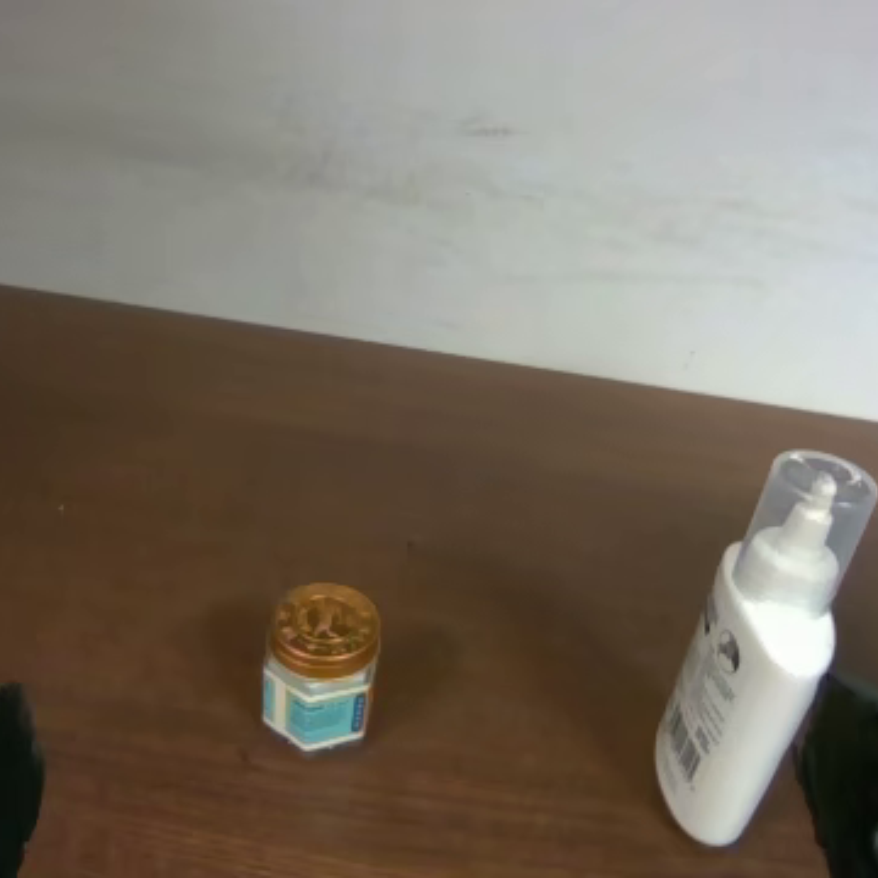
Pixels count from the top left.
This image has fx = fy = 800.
<question>Pulling the bottle at pixel x=759, y=654 to centre it in the picture: is the trailing edge its right or left side?</question>
<answer>right</answer>
<question>For a person facing the camera, which one is on their right, the small jar at pixel x=320, y=659 or the bottle at pixel x=759, y=654?</question>
<answer>the small jar</answer>
